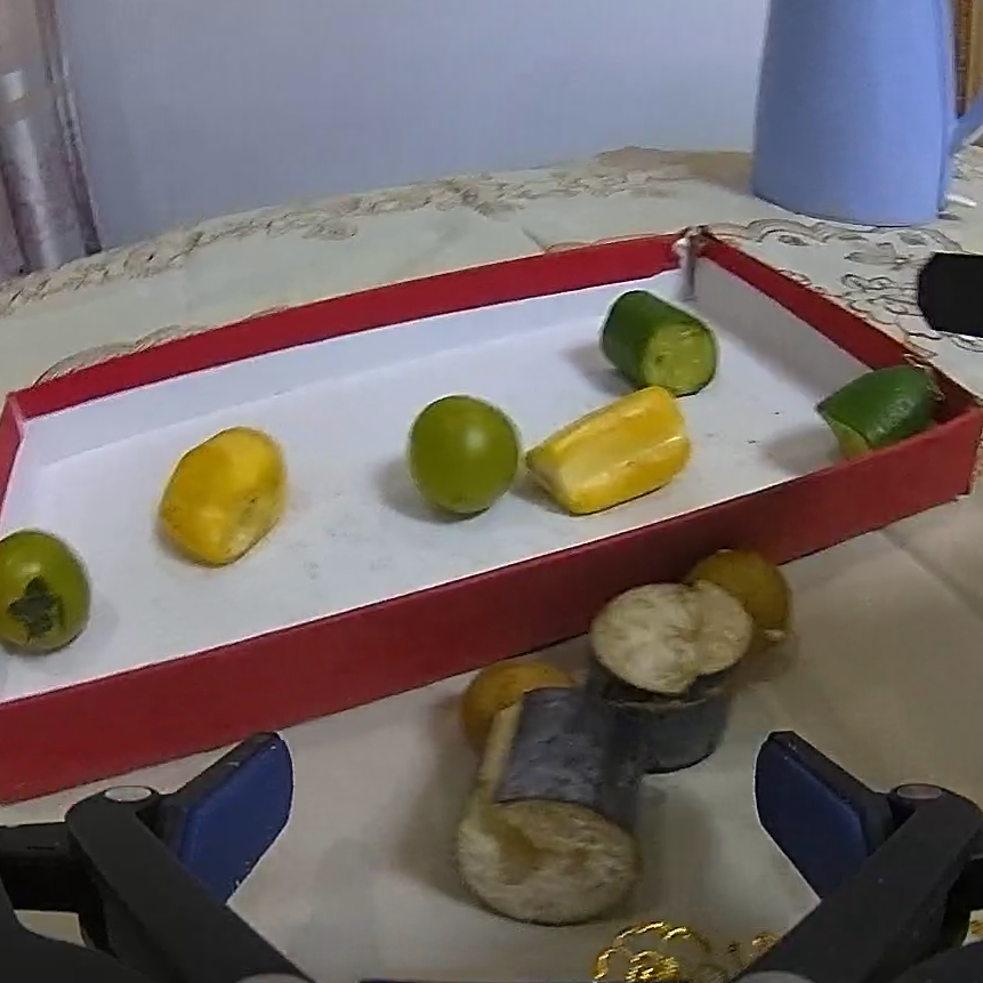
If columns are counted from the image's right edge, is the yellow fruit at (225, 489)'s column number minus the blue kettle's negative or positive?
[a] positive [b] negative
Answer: [a]
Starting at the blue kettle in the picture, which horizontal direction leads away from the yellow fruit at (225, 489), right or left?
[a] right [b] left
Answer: [a]
